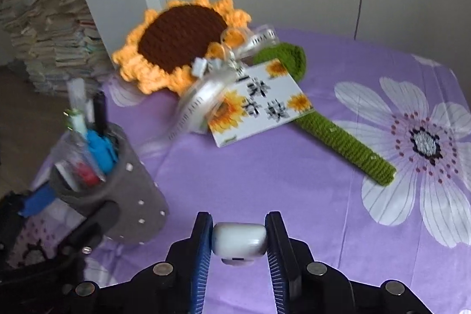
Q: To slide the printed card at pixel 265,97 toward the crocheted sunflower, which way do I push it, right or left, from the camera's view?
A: Left.
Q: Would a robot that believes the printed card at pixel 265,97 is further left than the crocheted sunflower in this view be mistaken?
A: Yes.
